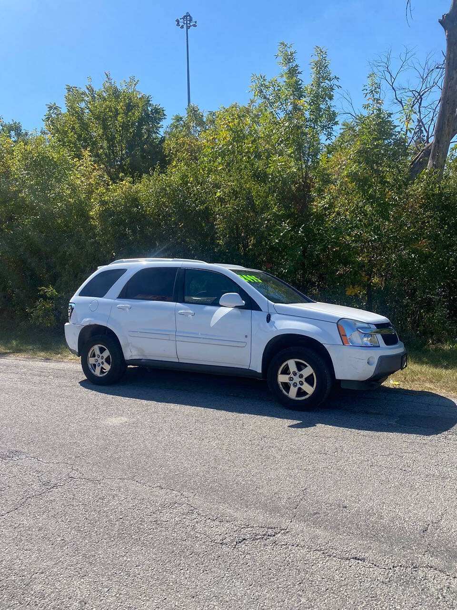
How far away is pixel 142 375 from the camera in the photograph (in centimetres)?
859

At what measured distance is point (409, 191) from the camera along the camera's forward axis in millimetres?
10344

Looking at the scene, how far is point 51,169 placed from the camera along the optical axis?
45.5ft

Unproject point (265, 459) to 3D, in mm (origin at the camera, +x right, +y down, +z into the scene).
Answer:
(339, 1416, 4891)

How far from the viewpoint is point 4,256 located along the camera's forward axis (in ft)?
45.9

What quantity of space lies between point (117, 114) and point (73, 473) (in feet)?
83.6

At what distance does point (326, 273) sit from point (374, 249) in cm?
107

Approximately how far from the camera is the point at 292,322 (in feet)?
21.5

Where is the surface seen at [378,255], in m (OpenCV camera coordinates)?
(2.99, -0.98, 10.58)

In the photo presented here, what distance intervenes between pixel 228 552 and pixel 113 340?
15.9 feet

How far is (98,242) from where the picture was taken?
12664 millimetres

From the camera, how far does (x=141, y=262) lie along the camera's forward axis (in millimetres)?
7953

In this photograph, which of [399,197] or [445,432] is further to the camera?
[399,197]

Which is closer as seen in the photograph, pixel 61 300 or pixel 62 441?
pixel 62 441

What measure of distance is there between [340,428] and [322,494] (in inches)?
69.9

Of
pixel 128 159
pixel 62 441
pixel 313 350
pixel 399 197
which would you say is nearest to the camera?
pixel 62 441

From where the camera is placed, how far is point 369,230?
1031 cm

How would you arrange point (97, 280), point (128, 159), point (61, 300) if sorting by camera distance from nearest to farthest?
1. point (97, 280)
2. point (61, 300)
3. point (128, 159)

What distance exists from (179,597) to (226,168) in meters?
9.47

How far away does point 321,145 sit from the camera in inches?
438

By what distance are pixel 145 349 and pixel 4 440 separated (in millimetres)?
2428

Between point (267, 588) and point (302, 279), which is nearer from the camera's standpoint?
point (267, 588)

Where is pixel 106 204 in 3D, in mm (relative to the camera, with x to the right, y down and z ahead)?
(-2816, -2331, 12312)
